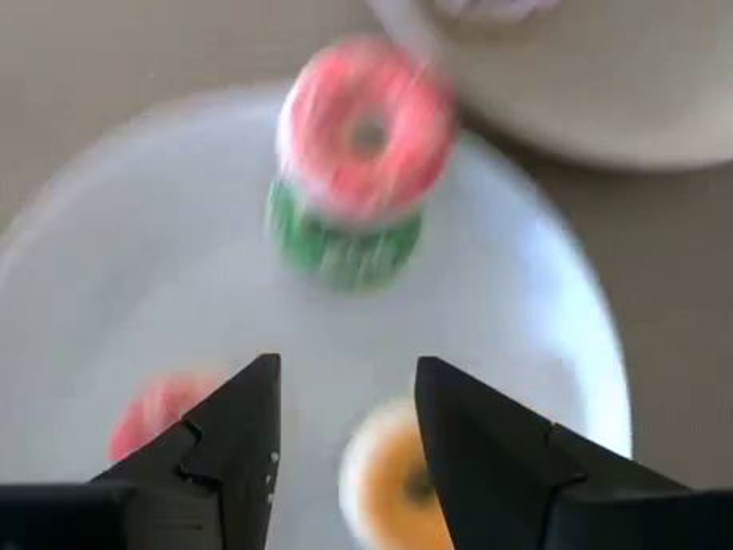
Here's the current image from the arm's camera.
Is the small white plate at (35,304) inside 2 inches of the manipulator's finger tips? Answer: No
